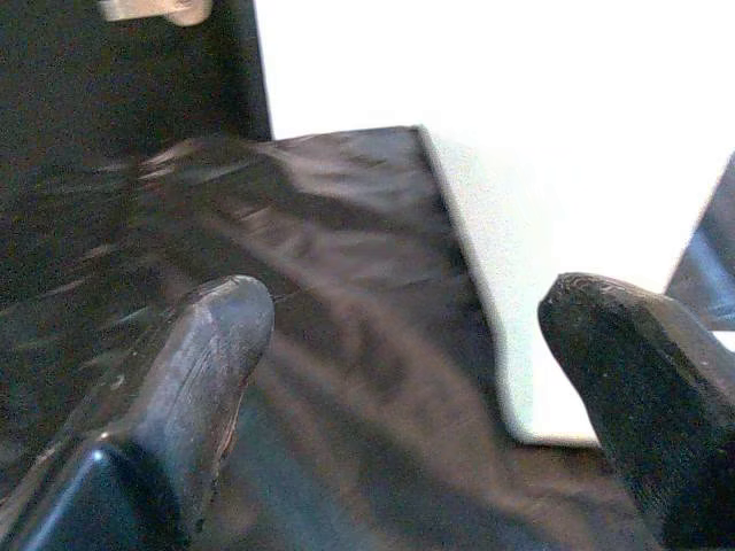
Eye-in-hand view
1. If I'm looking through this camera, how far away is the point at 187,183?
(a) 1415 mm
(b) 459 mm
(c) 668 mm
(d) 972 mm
b
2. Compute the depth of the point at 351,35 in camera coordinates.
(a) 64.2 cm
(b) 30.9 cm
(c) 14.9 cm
a
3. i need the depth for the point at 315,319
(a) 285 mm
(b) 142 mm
a
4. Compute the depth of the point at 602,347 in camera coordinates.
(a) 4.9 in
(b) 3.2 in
b
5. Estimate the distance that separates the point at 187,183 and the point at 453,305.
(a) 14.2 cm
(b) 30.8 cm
b
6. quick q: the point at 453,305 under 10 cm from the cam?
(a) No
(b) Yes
a
